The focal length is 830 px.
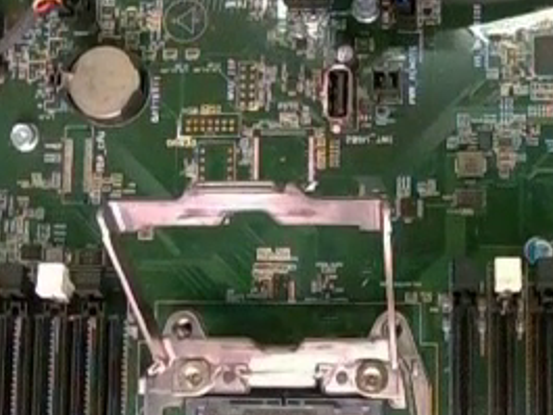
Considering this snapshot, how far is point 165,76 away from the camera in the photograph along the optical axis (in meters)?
0.23

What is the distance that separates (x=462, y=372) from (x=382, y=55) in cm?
8.8

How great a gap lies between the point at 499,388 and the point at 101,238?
114 mm

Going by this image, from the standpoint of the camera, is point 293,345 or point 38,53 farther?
point 38,53

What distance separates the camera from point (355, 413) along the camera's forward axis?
21.3cm

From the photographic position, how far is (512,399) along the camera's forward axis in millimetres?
206

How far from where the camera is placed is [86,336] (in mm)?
228

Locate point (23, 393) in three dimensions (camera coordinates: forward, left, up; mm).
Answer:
(230, 66, -49)

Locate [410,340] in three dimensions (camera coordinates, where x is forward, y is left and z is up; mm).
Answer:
(214, -35, -35)

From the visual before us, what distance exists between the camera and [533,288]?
0.20 m

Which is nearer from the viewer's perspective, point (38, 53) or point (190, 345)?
point (190, 345)

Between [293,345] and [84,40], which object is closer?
[293,345]

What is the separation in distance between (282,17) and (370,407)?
108 millimetres

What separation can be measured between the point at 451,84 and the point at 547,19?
0.105 feet

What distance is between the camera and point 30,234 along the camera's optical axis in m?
0.24

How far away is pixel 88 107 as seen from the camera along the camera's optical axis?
23.2 cm

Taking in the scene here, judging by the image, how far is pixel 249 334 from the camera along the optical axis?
22.4 centimetres
